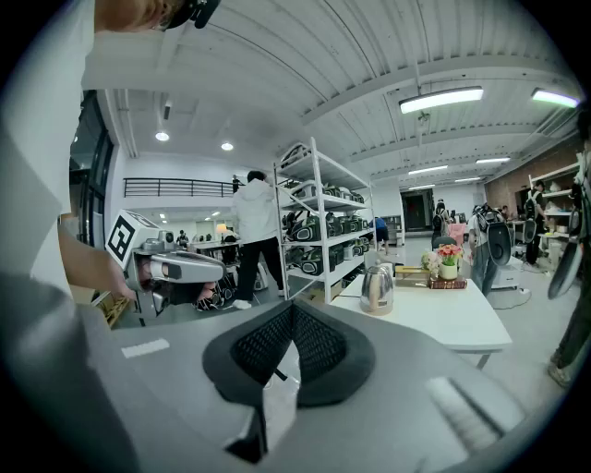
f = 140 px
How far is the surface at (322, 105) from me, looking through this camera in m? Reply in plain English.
Roughly 1.55 metres.
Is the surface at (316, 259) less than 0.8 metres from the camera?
no
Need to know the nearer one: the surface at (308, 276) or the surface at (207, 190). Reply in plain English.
The surface at (308, 276) is closer.
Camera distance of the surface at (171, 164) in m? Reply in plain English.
Somewhere near 4.61 metres.
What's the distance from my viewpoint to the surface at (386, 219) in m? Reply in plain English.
Its depth is about 5.26 metres.
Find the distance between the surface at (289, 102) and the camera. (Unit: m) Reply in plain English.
Somewhere near 1.54 metres.
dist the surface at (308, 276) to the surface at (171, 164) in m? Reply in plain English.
Around 7.19 metres.
